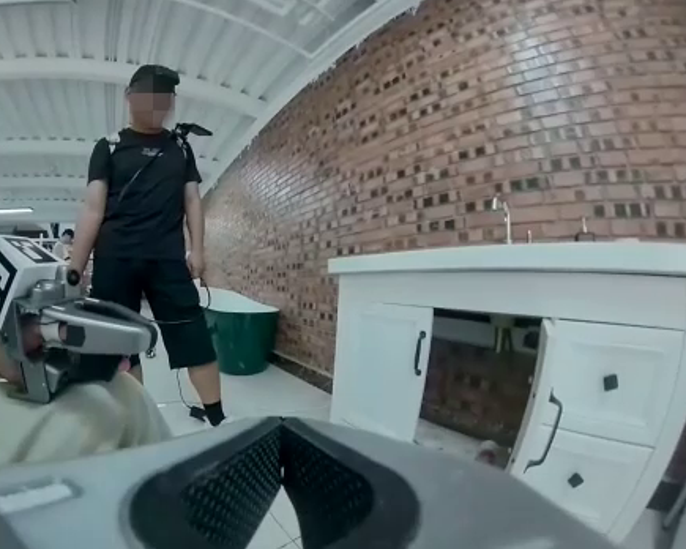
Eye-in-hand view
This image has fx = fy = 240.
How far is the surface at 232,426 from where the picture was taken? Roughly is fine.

8 centimeters

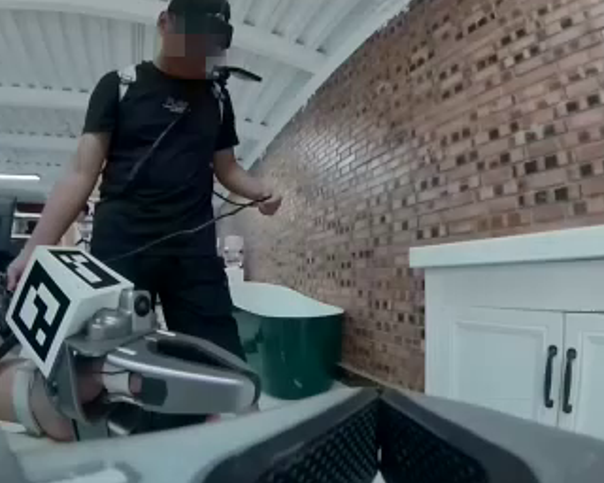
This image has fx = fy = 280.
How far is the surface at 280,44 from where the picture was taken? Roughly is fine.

239 centimeters

